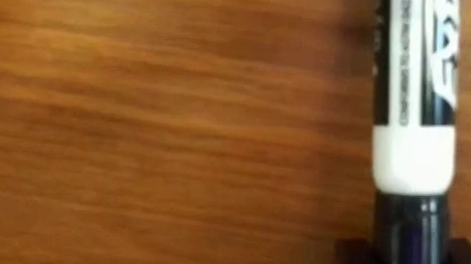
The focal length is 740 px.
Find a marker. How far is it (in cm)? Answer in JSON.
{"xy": [422, 110], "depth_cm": 14.8}
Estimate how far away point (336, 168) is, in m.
0.18
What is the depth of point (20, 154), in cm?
18.3
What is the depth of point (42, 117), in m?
0.18
